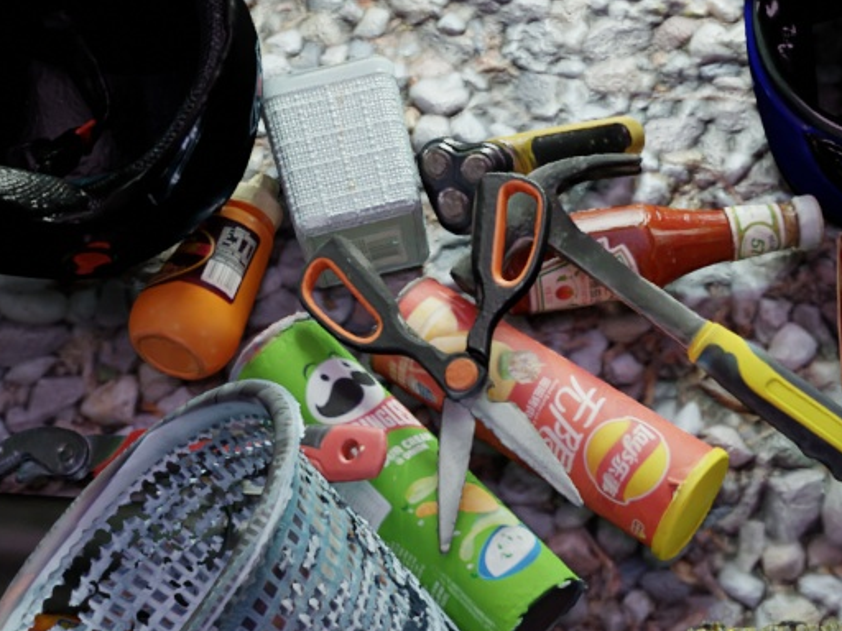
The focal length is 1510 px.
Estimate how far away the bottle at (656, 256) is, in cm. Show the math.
Opposite edges: (517, 308), (823, 232)
Real size across the view ≈ 19.7 cm
Size in the image = √((823 − 517)² + (308 − 232)²) = 315 px
Depth = focal length × real size ÷ size in the image = 1510 × 19.7 ÷ 315 = 94.4 cm
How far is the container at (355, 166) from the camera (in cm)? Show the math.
Opposite edges: (337, 65), (383, 274)
Real size across the view ≈ 13.5 cm
Size in the image = √((383 − 337)² + (274 − 65)²) = 214 px
Depth = focal length × real size ÷ size in the image = 1510 × 13.5 ÷ 214 = 95.3 cm
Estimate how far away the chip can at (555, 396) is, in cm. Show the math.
Opposite edges: (398, 301), (718, 494)
Real size across the view ≈ 22.0 cm
Size in the image = √((718 − 398)² + (494 − 301)²) = 374 px
Depth = focal length × real size ÷ size in the image = 1510 × 22.0 ÷ 374 = 88.8 cm
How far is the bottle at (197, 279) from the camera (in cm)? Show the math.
Opposite edges: (279, 190), (137, 354)
Real size across the view ≈ 13.6 cm
Size in the image = √((279 − 137)² + (354 − 190)²) = 217 px
Depth = focal length × real size ÷ size in the image = 1510 × 13.6 ÷ 217 = 94.6 cm
